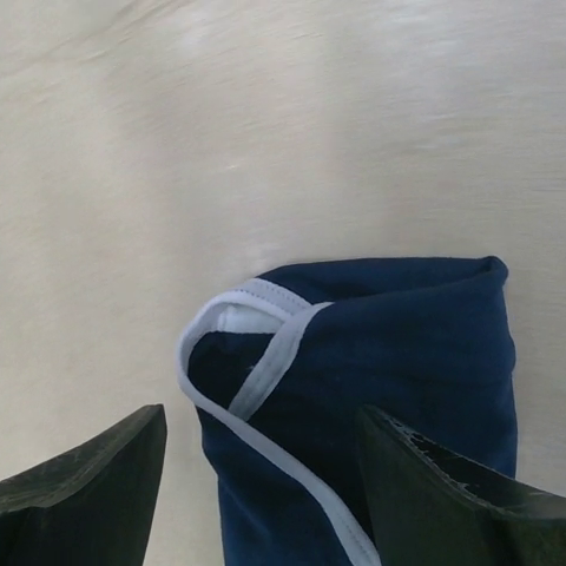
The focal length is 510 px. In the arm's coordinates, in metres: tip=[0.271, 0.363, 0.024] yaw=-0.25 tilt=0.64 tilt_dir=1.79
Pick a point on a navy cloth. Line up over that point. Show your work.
Navy cloth: pixel (406, 350)
Where the gripper would land: (266, 407)
Offset right in the image ≈ 0.040 m
Offset up in the image ≈ 0.021 m
Image right, in the arm's axes = (cos(yaw), sin(yaw)) = (cos(-0.25), sin(-0.25)) = (0.969, -0.247)
Image up, in the arm's axes = (-sin(yaw), cos(yaw)) = (0.247, 0.969)
Move = offset right × image right + offset up × image up = 0.040 × (0.969, -0.247) + 0.021 × (0.247, 0.969) = (0.044, 0.010) m
Target = tip + move = (0.271, 0.363) + (0.044, 0.010) = (0.315, 0.373) m
Length of the move = √(0.044² + 0.010²) = 0.045 m
Lined up to begin with (within 0.02 m)? 0.045 ≥ 0.02, so no
